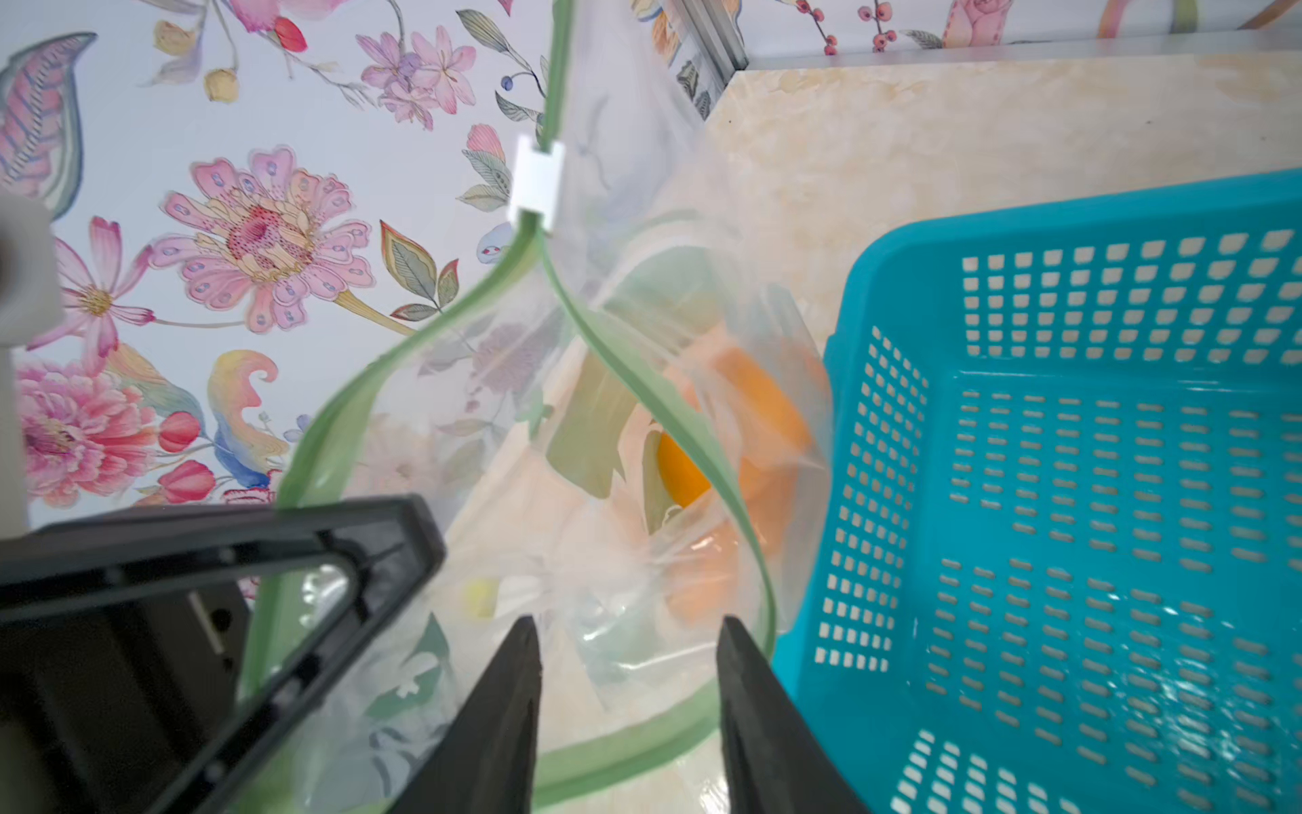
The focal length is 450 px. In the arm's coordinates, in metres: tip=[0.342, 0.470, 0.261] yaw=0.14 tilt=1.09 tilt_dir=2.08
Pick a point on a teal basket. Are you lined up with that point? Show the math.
Teal basket: pixel (1041, 648)
Spot straight below the gripper: (850, 659)
Offset right in the image ≈ 0.080 m
Offset up in the image ≈ 0.005 m
Image right, in the arm's axes = (cos(yaw), sin(yaw)) = (cos(0.14), sin(0.14)) = (0.990, 0.140)
Image up, in the arm's axes = (-sin(yaw), cos(yaw)) = (-0.140, 0.990)
Move = offset right · image right + offset up · image up = 0.080 · (0.990, 0.140) + 0.005 · (-0.140, 0.990) = (0.079, 0.016) m
Goal = tip + move = (0.342, 0.470) + (0.079, 0.016) = (0.421, 0.486) m
Distance to move = √(0.079² + 0.016²) = 0.081 m
Lined up (within 0.02 m)? 0.081 ≥ 0.02, so no
